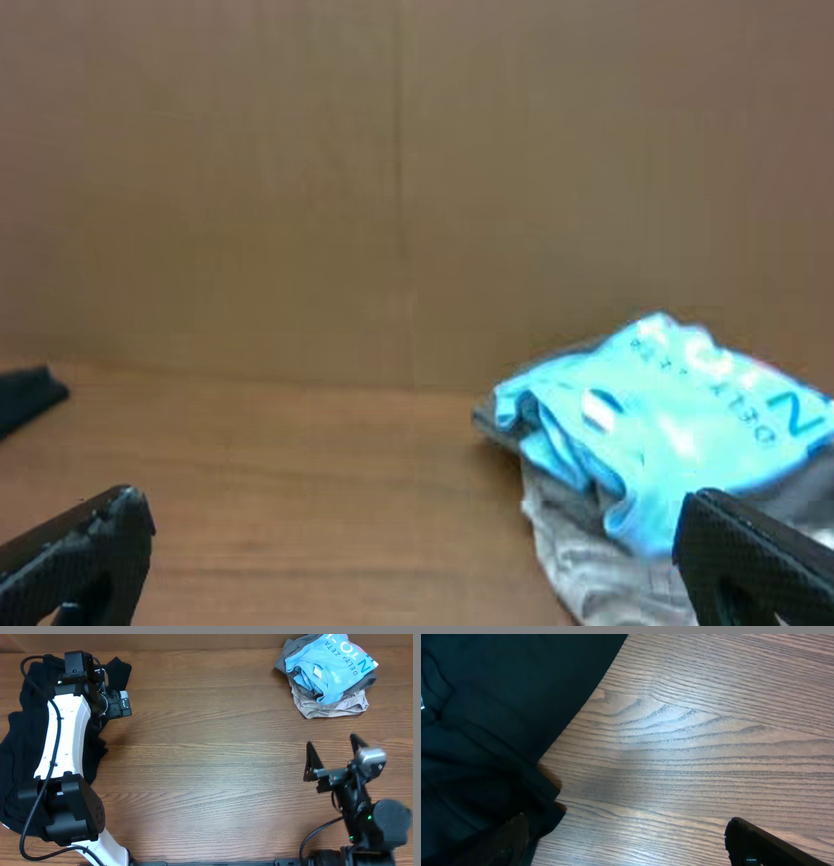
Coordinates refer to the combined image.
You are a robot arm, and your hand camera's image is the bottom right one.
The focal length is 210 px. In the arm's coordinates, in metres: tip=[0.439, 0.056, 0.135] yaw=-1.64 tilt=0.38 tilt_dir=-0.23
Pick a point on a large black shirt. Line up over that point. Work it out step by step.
Large black shirt: pixel (491, 718)
Where the gripper would land: (618, 770)
Offset right in the image ≈ -0.126 m
Offset up in the image ≈ 0.054 m
Image right, in the arm's axes = (cos(yaw), sin(yaw)) = (cos(-1.64), sin(-1.64)) = (-0.069, -0.998)
Image up, in the arm's axes = (-sin(yaw), cos(yaw)) = (0.998, -0.069)
Move = offset right × image right + offset up × image up = -0.126 × (-0.069, -0.998) + 0.054 × (0.998, -0.069) = (0.063, 0.122) m
Target = tip + move = (0.439, 0.056) + (0.063, 0.122) = (0.502, 0.178) m
Distance to move = √(0.063² + 0.122²) = 0.137 m
Lined up before the move (within 0.02 m)? 0.137 ≥ 0.02, so no
